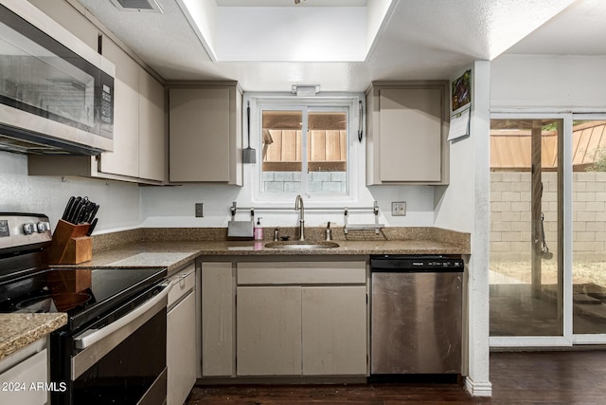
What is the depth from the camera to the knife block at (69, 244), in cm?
182.4
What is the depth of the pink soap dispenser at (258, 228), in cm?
292.2
